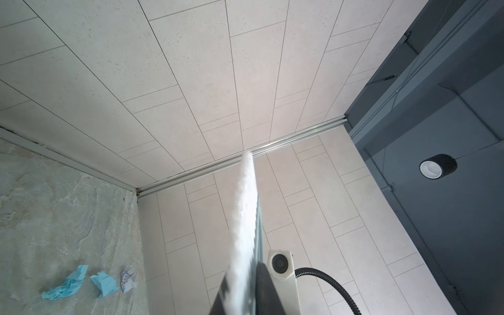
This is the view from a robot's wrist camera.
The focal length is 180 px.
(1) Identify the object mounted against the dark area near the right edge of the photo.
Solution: It is a dark ceiling light with a pale face.
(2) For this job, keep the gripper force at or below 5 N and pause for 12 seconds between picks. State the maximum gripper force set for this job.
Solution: 5 N
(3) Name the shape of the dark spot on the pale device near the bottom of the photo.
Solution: Round
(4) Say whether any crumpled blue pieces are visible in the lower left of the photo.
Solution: Yes, there are crumpled light blue pieces there.
(5) How far is the point at x=245, y=204 from the tool's pointing line, up or down, in the wrist camera image? No need to be exact.
Solution: The point at x=245, y=204 is 1 inch up.
